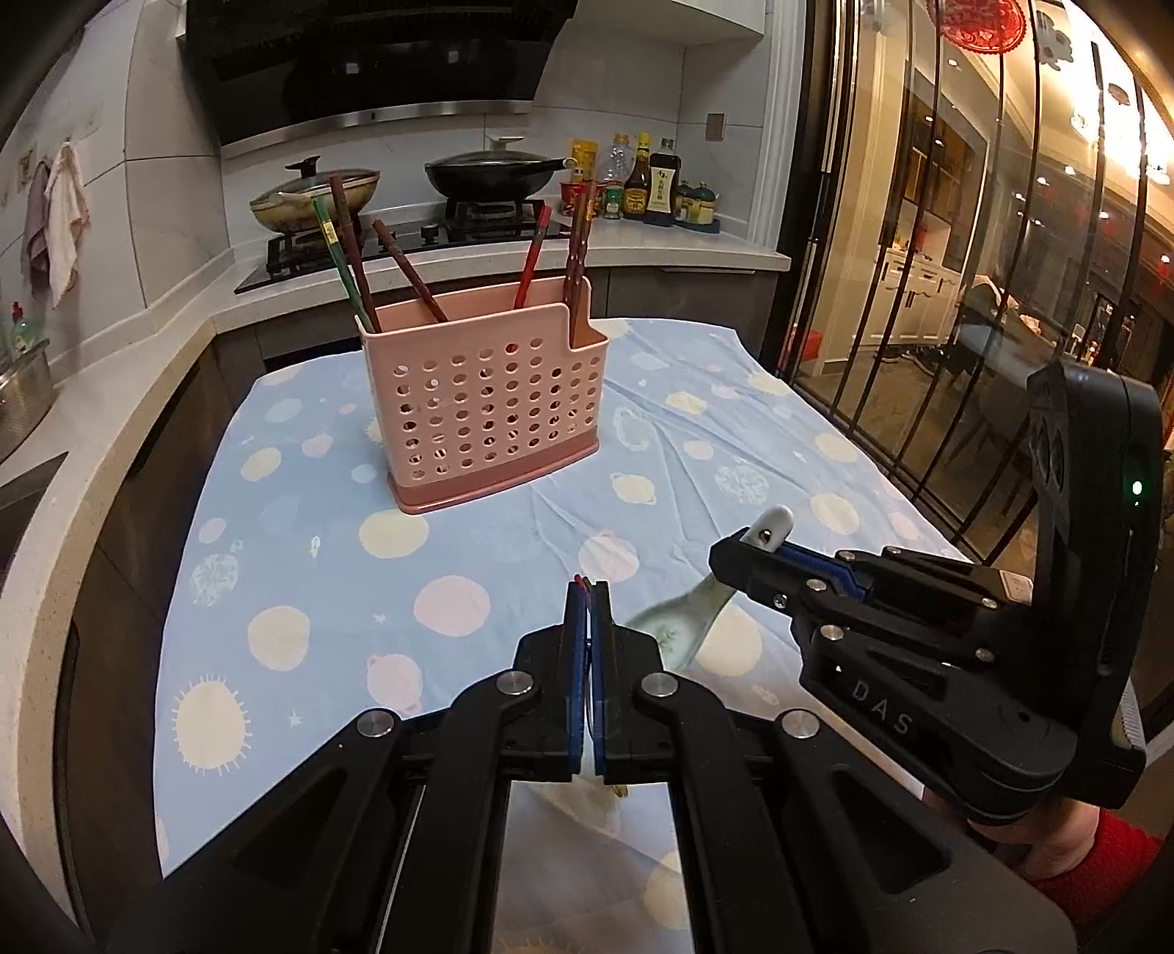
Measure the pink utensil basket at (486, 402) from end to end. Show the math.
True size ≈ 15.9 cm
Edge pixels: (474, 289), (512, 486)
Apparent size = √((512 − 474)² + (486 − 289)²) = 201 px
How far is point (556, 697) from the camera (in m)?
0.079
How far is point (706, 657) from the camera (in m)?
0.257
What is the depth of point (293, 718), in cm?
19.4
